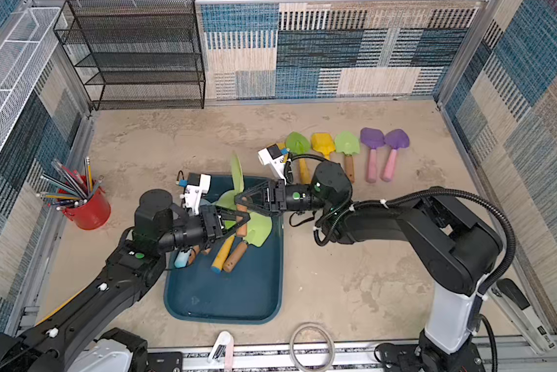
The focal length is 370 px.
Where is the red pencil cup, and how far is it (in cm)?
(99, 205), 98.1 cm
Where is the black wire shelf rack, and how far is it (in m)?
(124, 52), 1.110 m
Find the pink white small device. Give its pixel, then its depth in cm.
(222, 355), 75.7 cm
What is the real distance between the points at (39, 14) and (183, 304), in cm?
79.6
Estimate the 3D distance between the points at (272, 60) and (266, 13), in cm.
16.6
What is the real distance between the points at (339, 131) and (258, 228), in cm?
40.6
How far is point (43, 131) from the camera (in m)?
1.024
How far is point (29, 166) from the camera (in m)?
0.955
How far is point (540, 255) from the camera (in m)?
0.866
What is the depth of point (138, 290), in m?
0.586
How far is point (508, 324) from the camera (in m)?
0.808
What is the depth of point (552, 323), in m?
0.842
